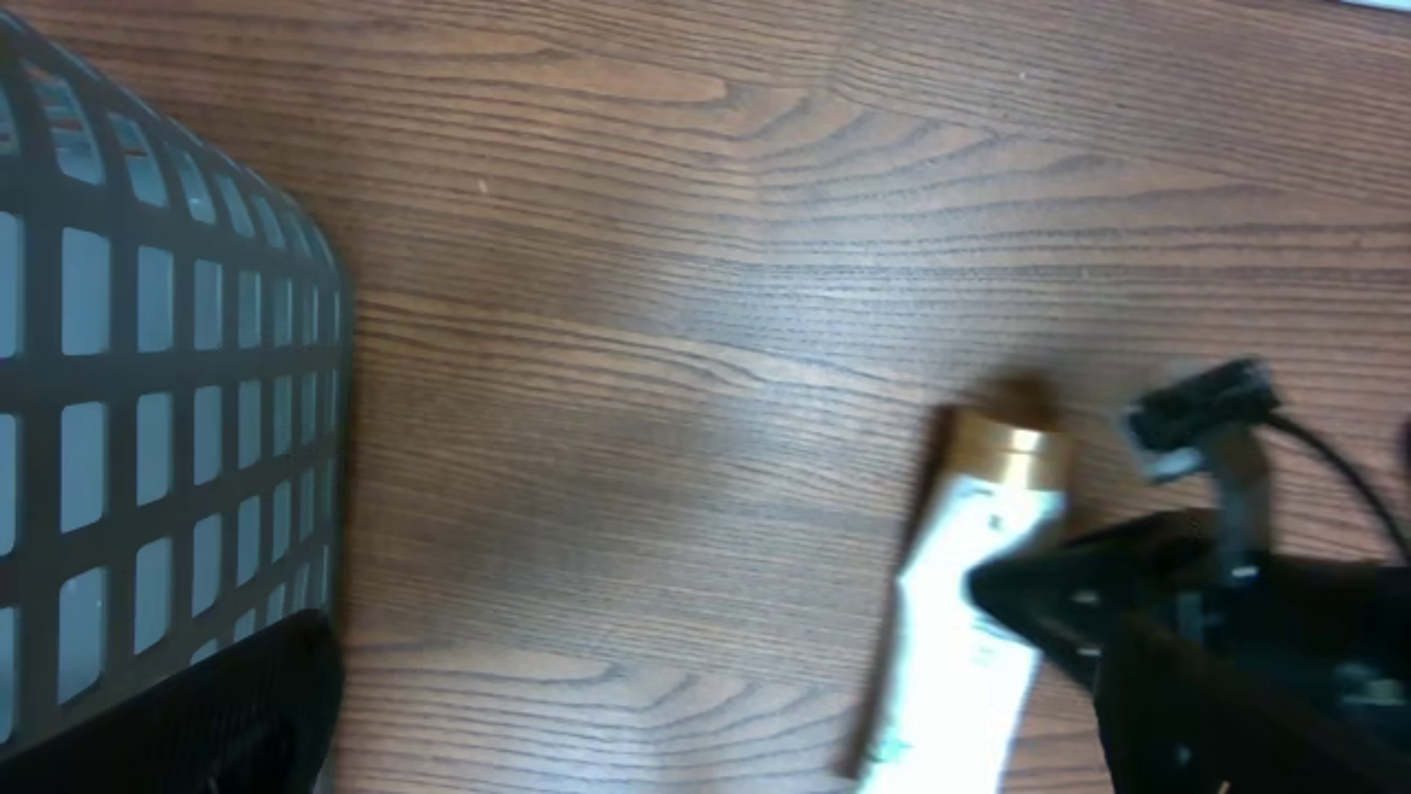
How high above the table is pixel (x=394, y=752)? 0.0 cm
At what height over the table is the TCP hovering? 24.8 cm
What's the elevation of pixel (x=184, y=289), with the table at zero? 15.1 cm
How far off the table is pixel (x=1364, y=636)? 14.9 cm
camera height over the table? 34.0 cm
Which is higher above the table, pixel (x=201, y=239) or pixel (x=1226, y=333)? Pixel (x=201, y=239)
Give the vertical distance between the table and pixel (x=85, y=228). 18.6 cm
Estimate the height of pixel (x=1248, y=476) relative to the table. 10.6 cm
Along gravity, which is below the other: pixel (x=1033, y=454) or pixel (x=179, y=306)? Pixel (x=1033, y=454)
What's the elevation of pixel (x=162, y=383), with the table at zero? 15.9 cm
